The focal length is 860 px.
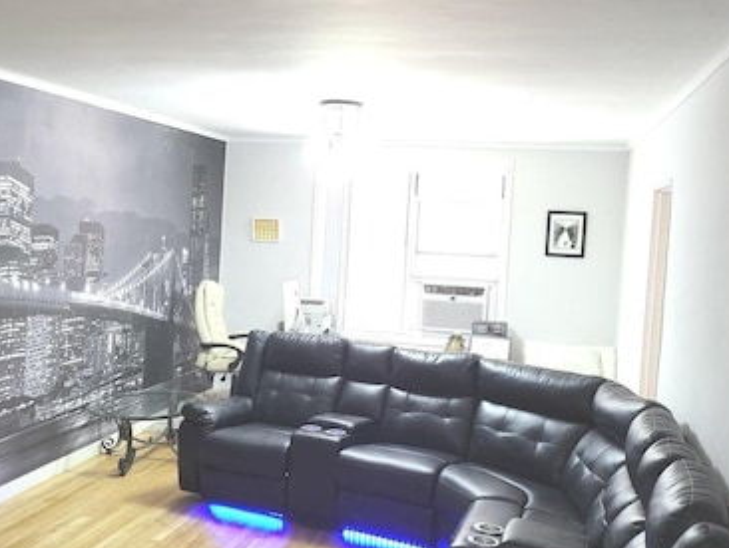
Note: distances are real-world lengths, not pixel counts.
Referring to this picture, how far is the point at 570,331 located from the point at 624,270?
758mm

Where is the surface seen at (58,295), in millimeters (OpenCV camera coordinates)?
(-2012, 145, 5525)

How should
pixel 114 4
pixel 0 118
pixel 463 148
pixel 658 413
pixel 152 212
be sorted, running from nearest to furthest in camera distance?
pixel 114 4 → pixel 658 413 → pixel 0 118 → pixel 152 212 → pixel 463 148

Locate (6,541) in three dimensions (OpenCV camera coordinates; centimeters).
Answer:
(-193, 145, 450)

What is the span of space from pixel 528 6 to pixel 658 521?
5.84 feet

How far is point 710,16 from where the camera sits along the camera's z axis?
10.6 feet

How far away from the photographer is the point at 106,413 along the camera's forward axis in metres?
5.50

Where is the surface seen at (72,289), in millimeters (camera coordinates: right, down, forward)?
(-1973, 108, 5686)

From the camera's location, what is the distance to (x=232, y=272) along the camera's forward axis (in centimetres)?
845

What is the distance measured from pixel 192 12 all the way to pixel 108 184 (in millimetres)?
3082

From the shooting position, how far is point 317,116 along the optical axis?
6.33m

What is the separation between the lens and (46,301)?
5.40 metres

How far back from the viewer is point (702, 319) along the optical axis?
381cm

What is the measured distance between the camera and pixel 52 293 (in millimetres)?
5460

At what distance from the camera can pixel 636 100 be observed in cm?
522

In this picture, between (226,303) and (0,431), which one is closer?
(0,431)

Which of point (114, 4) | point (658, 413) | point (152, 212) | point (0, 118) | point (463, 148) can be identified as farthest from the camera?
point (463, 148)

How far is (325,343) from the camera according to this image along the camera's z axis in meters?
5.72

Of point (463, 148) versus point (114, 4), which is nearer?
point (114, 4)

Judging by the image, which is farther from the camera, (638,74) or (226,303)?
(226,303)

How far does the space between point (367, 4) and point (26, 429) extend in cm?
363

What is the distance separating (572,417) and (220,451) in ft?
6.72

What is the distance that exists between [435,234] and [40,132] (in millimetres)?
4023
